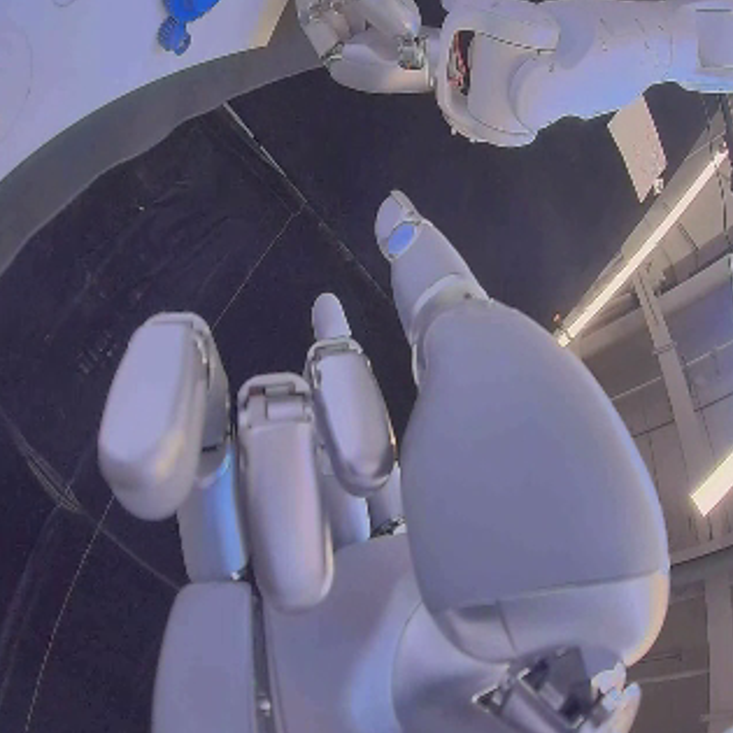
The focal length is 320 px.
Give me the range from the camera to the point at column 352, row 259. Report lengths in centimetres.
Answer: I'd estimate 95.2cm.
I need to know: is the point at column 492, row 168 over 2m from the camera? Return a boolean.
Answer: False
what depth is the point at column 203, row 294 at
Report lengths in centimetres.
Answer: Roughly 70.4cm from the viewpoint.
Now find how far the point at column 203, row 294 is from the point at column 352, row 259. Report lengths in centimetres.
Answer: It's about 44.8cm.
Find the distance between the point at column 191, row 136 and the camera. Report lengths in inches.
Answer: I'd say 28.0in.
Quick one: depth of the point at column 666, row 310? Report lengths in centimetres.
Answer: I'd say 192.8cm.
